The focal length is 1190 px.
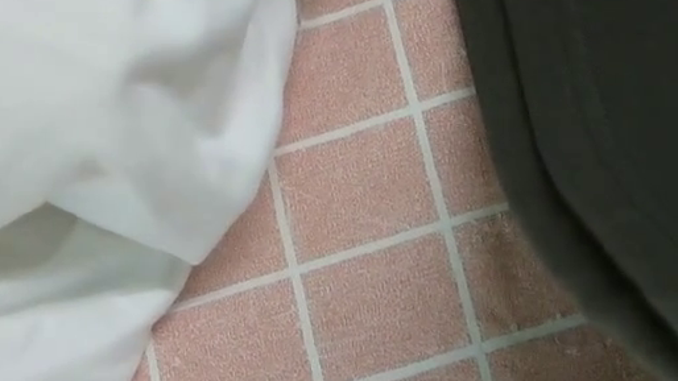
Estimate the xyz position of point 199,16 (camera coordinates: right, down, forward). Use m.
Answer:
(-0.035, -0.044, 0.318)

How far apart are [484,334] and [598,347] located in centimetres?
3.2

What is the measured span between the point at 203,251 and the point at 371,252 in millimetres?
48

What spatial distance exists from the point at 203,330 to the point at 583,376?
11.4 cm

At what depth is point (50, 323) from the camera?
1.157 ft

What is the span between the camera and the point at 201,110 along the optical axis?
0.328 meters

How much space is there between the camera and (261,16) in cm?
35.1

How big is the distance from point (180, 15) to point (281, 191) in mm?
72

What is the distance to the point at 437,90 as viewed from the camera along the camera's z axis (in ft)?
1.191

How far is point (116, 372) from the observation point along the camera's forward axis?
35.4 cm

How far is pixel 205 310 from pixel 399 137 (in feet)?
0.254

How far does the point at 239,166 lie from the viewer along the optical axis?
335 mm

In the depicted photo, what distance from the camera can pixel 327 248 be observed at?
1.166 feet

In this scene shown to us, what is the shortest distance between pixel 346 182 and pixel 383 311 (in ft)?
0.139

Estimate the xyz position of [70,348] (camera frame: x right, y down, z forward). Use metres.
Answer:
(-0.076, 0.046, 0.351)

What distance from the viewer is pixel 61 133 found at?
0.303 metres

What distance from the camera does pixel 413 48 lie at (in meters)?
0.370

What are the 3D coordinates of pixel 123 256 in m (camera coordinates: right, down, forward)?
(-0.061, 0.019, 0.352)
